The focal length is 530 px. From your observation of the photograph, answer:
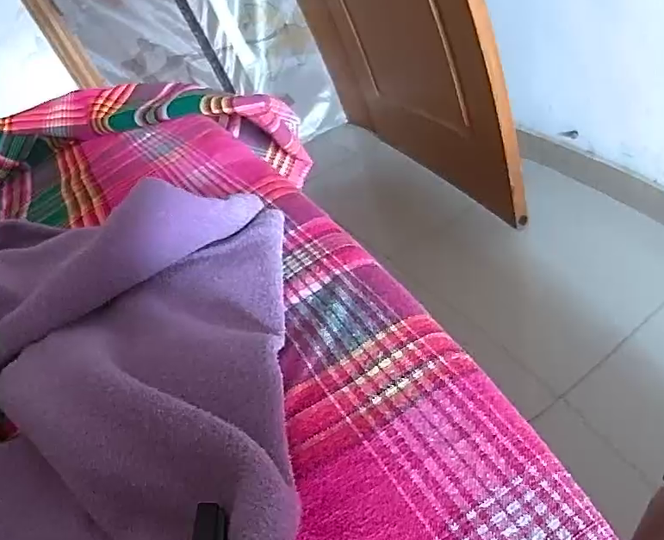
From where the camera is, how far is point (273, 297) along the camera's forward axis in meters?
0.179

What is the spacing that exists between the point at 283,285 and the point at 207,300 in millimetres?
31

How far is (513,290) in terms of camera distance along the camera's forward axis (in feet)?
3.754

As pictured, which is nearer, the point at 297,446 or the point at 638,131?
the point at 297,446

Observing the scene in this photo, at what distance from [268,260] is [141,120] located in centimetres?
34.0

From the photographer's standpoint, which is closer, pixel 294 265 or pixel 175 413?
pixel 175 413

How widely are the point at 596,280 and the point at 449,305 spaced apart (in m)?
0.348

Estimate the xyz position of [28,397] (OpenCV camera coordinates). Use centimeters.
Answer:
(-10.3, 4.1, 15.6)

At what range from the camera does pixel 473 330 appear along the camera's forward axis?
109.6 cm

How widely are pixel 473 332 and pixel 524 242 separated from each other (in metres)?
0.308

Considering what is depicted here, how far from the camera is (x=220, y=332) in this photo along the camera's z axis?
165 millimetres

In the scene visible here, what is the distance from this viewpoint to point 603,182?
1284mm

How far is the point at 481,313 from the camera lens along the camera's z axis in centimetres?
112.3

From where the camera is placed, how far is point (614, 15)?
968 mm

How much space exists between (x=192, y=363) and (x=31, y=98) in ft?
4.893

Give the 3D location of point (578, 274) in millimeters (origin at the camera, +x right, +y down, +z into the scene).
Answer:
(557, -14, 1115)

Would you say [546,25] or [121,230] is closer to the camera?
[121,230]

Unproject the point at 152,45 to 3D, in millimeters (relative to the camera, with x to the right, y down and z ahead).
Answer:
(-575, -806, 1660)

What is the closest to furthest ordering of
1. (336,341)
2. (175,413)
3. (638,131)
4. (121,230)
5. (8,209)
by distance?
(175,413), (336,341), (121,230), (8,209), (638,131)

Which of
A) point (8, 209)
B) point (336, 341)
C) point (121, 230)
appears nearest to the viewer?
point (336, 341)

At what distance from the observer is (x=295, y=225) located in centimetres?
22.8

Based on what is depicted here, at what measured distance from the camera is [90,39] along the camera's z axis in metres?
1.537

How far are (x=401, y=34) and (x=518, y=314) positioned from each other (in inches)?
30.63
